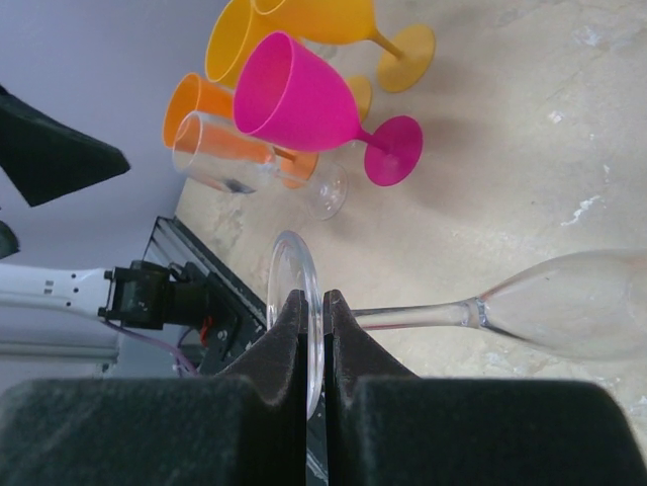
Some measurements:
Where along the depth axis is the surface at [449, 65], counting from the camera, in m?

0.424

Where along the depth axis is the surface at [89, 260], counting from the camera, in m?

0.822

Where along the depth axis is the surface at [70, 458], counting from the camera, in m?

0.030

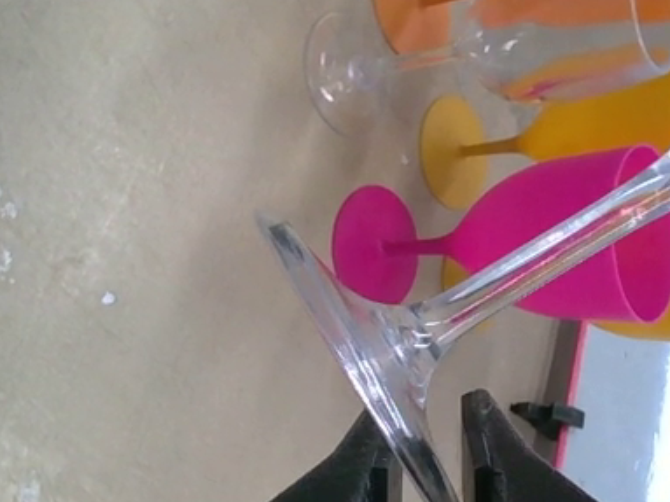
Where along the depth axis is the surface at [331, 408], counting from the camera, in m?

0.417

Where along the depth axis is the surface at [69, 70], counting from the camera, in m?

0.323

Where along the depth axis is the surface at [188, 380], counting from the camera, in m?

0.354

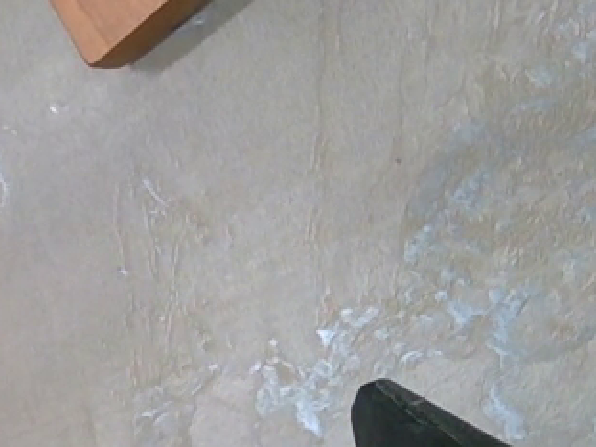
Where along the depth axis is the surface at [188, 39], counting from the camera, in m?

0.253

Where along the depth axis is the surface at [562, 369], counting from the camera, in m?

0.231

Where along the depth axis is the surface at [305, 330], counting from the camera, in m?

0.252

